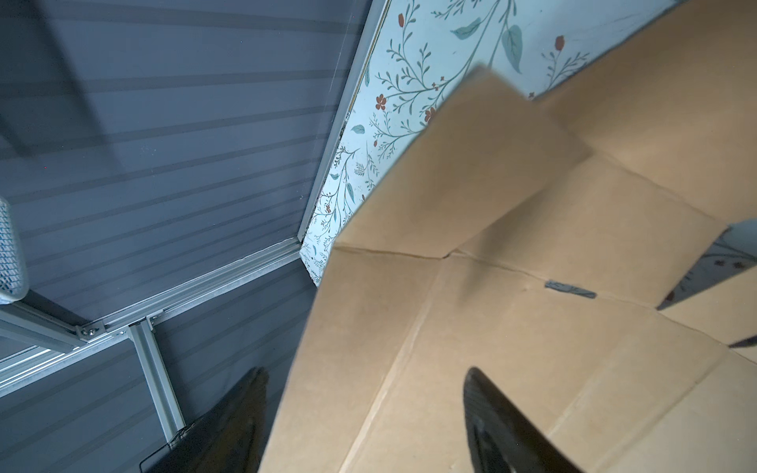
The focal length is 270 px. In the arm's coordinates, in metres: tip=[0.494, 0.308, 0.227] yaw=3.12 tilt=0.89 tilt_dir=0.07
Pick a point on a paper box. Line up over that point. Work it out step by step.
Paper box: pixel (511, 326)
Spot straight below the gripper: (576, 212)
Gap right in the picture ≈ 0.016 m (as if seen from straight overhead; perspective puts the point's pixel left of the landing spot)
Gap up in the picture ≈ -0.016 m
Picture right, in the arm's axes = (cos(yaw), sin(yaw)) = (cos(3.12), sin(3.12)) = (-1.000, 0.022)
Picture up, in the arm's axes = (-sin(yaw), cos(yaw)) = (-0.022, -1.000)
Move = gap right · picture right + gap up · picture up = 0.016 · (-1.000, 0.022) + (-0.016) · (-0.022, -1.000) = (-0.016, 0.016) m
New position = tip + move = (0.494, 0.308) + (-0.016, 0.016) = (0.478, 0.324) m
Distance to move = √((-0.016)² + 0.016²) = 0.023 m
Lined up to begin with (within 0.02 m)? 0.023 ≥ 0.02, so no
